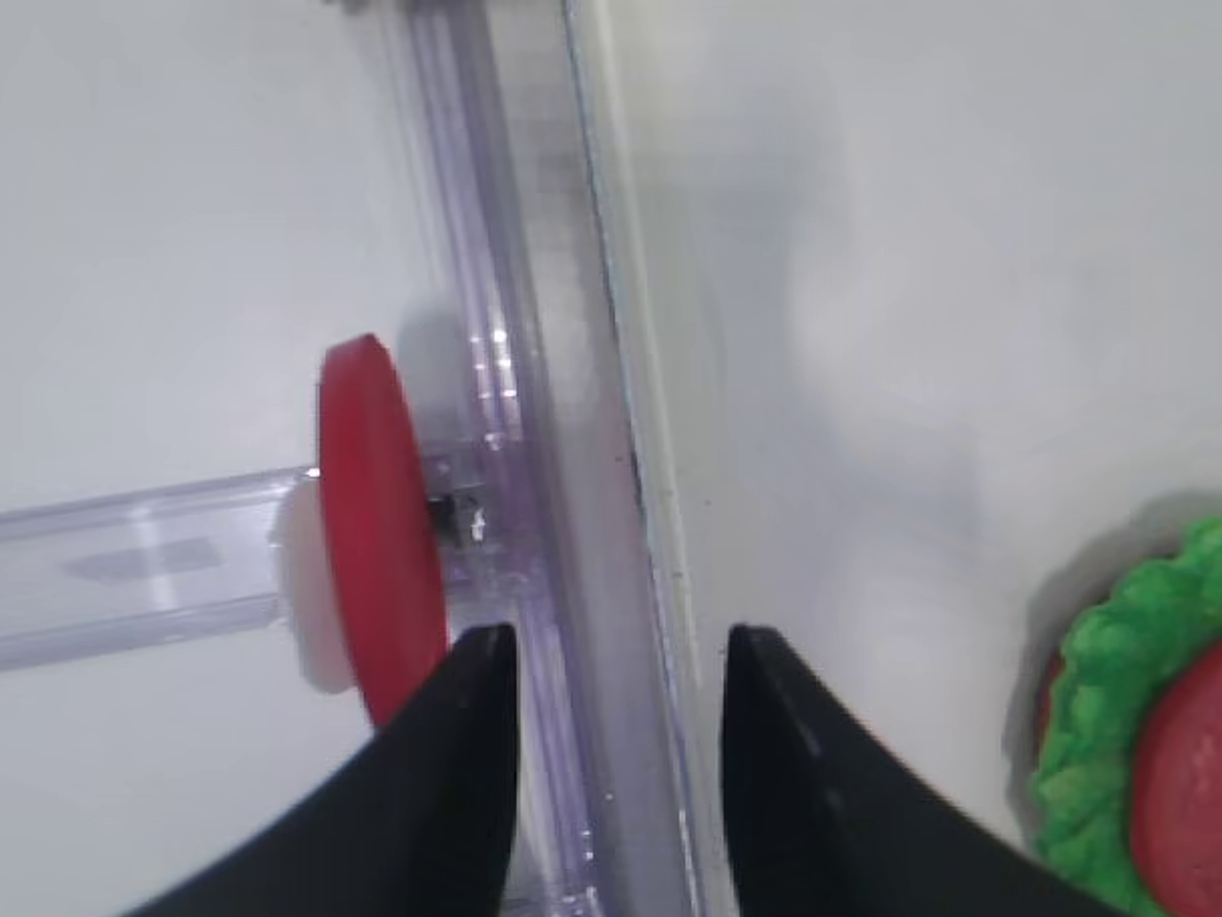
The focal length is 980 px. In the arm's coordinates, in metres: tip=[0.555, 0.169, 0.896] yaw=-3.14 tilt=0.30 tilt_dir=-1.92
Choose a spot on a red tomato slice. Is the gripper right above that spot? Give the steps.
Red tomato slice: at (380, 541)
Where the gripper would land: (566, 515)
Offset right in the image ≈ -0.033 m
Offset up in the image ≈ 0.010 m, ignoring height (the point only appears below the landing spot because of the viewpoint)
Image right, in the arm's axes = (cos(yaw), sin(yaw)) = (cos(-3.14), sin(-3.14)) = (-1.000, -0.002)
Image up, in the arm's axes = (-sin(yaw), cos(yaw)) = (0.002, -1.000)
Move = offset right · image right + offset up · image up = -0.033 · (-1.000, -0.002) + 0.010 · (0.002, -1.000) = (0.033, -0.010) m
New position = tip + move = (0.555, 0.169) + (0.033, -0.010) = (0.588, 0.159) m
Distance to move = √(0.033² + (-0.010)²) = 0.034 m
Lined up (within 0.02 m)? 0.034 ≥ 0.02, so no
